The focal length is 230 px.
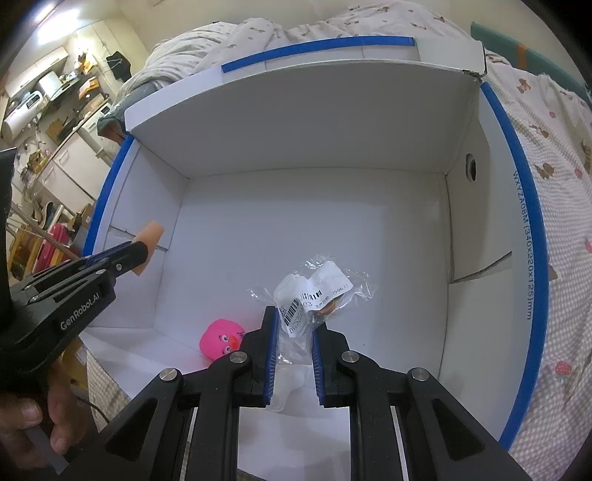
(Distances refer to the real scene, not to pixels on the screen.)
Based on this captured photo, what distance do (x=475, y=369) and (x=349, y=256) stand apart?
13.9 centimetres

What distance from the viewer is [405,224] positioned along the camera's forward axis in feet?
0.610

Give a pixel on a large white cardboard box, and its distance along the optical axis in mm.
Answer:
(333, 122), 161 mm

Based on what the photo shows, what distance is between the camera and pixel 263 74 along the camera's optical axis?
122mm

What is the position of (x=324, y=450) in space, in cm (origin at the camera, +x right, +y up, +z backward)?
(1.6, -10.5, -8.9)

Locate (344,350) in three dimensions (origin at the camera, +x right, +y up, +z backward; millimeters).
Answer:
(20, -37, -83)

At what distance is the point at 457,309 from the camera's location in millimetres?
140

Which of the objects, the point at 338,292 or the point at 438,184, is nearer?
the point at 338,292

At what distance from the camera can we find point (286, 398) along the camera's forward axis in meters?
0.144

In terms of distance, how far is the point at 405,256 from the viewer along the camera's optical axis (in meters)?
0.180

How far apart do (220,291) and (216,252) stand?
4.5 cm

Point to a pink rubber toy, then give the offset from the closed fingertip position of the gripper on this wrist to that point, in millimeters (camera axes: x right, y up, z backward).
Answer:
[221, 339], offset (-61, -32, -44)

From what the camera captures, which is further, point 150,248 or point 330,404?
point 150,248

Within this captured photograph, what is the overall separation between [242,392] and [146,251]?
15.4 centimetres

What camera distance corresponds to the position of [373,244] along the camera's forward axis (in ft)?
0.628

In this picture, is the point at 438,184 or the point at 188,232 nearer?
the point at 438,184

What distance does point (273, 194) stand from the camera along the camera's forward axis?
23.8cm

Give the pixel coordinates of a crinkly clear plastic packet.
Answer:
(315,292)

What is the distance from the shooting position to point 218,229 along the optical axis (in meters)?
0.250

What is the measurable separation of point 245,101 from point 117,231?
18.8cm
